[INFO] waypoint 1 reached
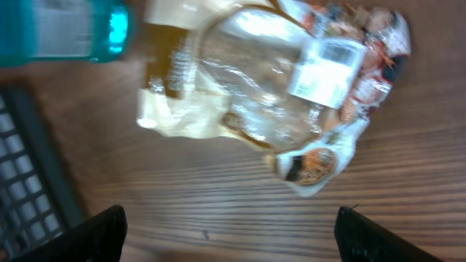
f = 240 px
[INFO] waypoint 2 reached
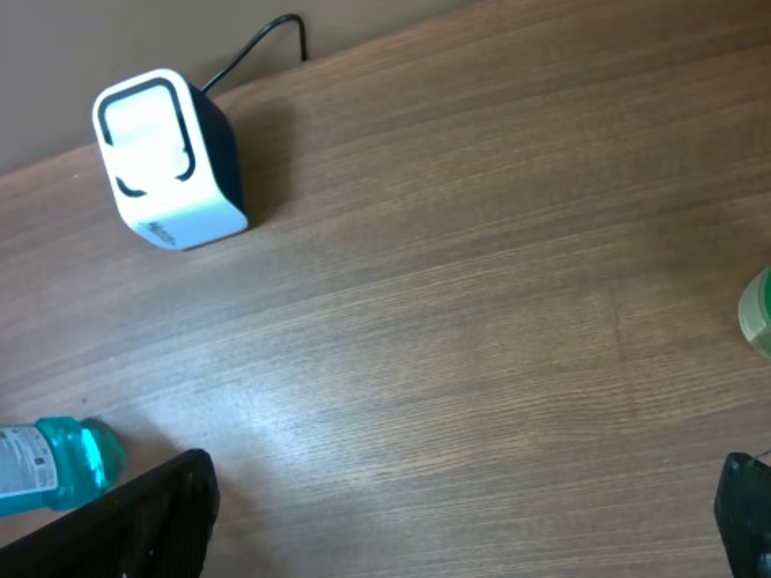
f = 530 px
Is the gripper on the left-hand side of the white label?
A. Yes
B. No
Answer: B.
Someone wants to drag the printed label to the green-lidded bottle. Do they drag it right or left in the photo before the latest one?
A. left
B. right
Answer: A.
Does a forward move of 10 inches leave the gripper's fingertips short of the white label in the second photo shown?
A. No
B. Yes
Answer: A.
